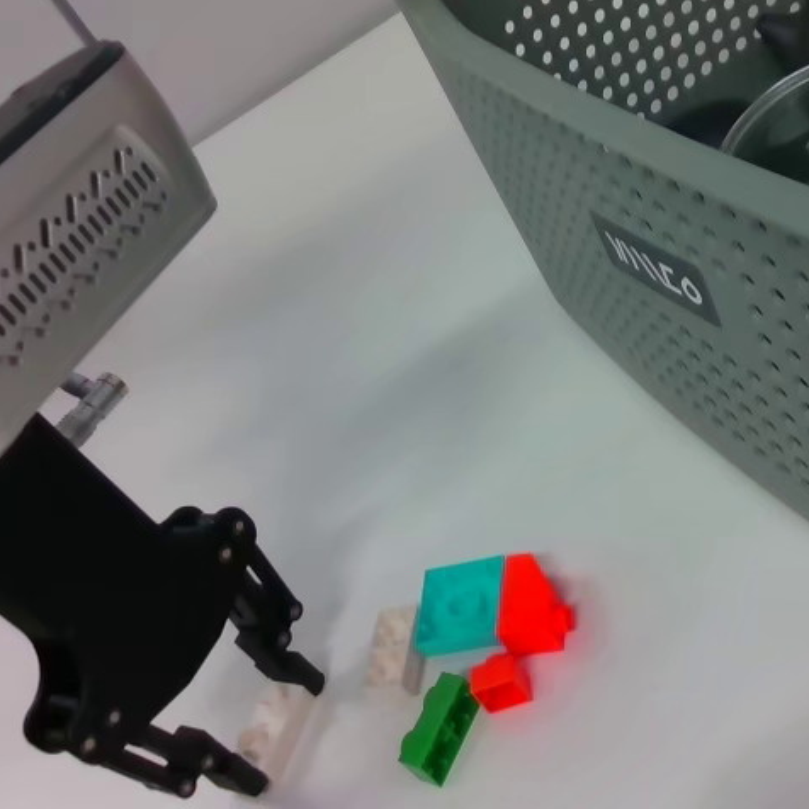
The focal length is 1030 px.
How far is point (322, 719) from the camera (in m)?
0.358
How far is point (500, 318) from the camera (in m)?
0.464
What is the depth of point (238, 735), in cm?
36.5
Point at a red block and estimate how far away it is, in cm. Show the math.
Pixel: (500, 680)
Edges: (471, 692), (526, 673)
Size in pixels = √((526 - 471)² + (692 - 673)²) = 58 px
Physical size ≈ 1.8 cm
Distance = focal length × physical size / size in pixels = 1030 × 1.8 / 58 = 32.0 cm
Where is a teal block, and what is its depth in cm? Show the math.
Pixel: (459, 605)
Edges: (455, 652), (463, 562)
Size in pixels = √((463 - 455)² + (652 - 562)²) = 90 px
Physical size ≈ 3.2 cm
Distance = focal length × physical size / size in pixels = 1030 × 3.2 / 90 = 36.6 cm
